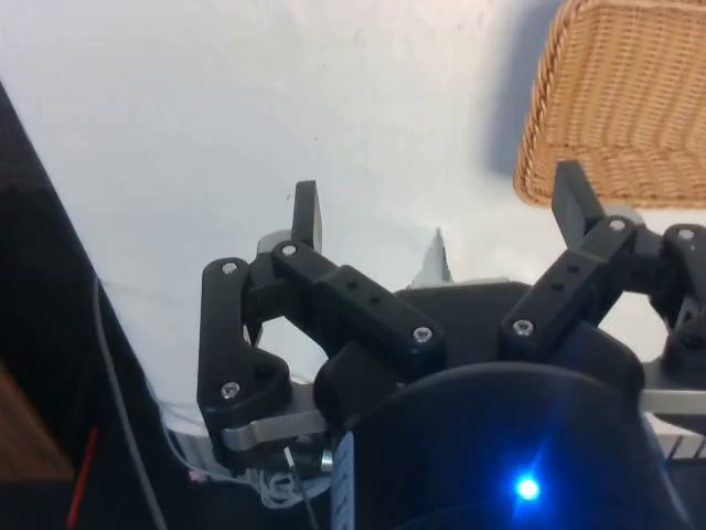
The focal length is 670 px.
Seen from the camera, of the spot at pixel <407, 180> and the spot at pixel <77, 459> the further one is the spot at pixel <77, 459>.
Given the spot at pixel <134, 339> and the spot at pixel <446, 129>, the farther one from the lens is the spot at pixel <134, 339>.
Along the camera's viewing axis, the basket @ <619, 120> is 0.593 m out.
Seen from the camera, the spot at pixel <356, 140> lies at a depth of 0.618 m.
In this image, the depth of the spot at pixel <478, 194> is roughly 0.663 m.
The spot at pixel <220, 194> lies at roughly 0.663 m from the camera.
